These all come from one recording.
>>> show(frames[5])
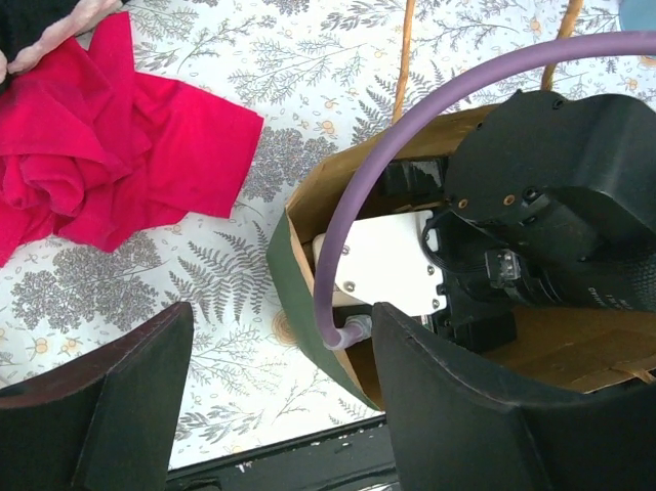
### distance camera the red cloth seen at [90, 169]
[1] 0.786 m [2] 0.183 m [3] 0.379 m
3

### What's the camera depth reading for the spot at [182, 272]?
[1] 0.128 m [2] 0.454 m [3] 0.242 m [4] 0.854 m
2

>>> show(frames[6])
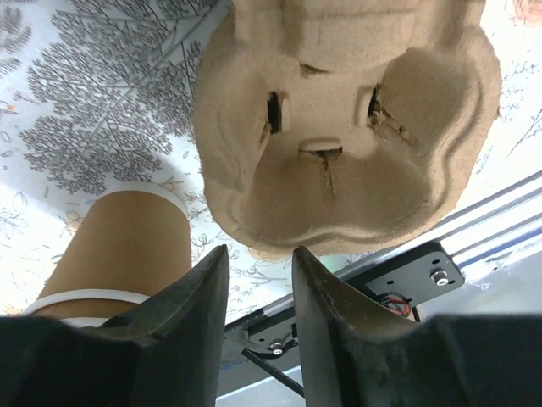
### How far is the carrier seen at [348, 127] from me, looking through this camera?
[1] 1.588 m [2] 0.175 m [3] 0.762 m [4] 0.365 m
2

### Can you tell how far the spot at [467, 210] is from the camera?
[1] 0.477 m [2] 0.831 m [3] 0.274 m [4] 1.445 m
3

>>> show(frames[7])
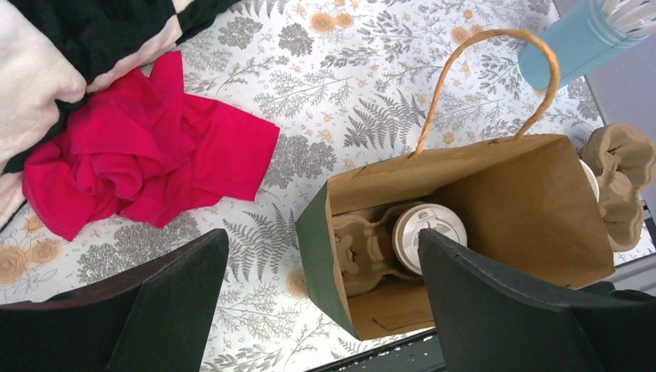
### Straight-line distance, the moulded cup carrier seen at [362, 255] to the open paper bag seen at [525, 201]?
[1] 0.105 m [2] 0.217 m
2

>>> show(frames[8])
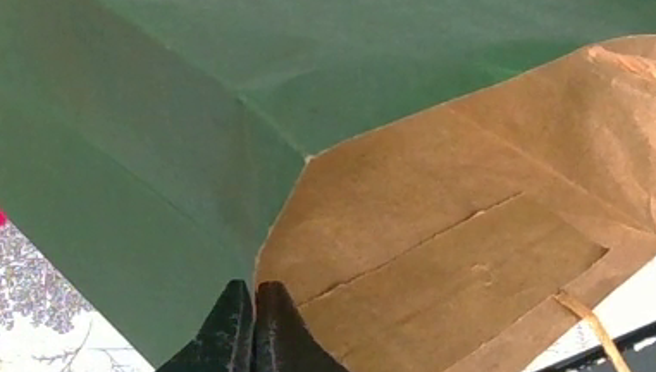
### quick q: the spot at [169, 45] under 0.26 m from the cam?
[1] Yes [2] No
1

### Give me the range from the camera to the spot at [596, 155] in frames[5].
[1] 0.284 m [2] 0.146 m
2

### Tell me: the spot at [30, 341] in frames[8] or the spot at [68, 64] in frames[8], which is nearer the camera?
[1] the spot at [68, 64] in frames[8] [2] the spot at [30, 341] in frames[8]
1

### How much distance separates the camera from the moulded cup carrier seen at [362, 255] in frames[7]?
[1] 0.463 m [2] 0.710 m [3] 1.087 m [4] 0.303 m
1

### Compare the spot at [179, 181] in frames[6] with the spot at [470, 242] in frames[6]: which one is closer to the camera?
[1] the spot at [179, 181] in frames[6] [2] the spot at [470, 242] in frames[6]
1

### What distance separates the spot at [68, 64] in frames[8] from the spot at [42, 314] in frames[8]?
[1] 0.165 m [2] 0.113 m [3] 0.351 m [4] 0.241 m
3

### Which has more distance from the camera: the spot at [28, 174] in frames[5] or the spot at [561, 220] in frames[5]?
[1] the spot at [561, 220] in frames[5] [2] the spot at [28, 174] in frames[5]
2

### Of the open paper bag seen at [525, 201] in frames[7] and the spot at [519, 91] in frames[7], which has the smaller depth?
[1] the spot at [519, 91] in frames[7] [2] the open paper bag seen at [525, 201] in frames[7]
2

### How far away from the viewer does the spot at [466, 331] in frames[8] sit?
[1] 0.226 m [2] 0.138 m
1

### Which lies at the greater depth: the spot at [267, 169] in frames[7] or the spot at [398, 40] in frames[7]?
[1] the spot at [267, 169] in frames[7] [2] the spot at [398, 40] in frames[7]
2

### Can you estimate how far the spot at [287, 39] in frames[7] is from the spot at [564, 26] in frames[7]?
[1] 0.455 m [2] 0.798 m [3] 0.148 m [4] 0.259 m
1

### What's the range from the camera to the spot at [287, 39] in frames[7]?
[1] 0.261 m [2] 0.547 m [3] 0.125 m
2

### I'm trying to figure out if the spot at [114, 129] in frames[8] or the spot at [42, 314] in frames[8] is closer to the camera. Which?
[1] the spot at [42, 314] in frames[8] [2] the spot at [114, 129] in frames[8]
2

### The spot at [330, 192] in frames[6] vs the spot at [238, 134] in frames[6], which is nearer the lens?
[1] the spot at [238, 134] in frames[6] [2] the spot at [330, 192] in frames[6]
1

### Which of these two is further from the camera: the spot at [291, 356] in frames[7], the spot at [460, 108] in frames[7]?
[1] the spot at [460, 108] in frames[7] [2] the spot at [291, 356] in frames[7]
1

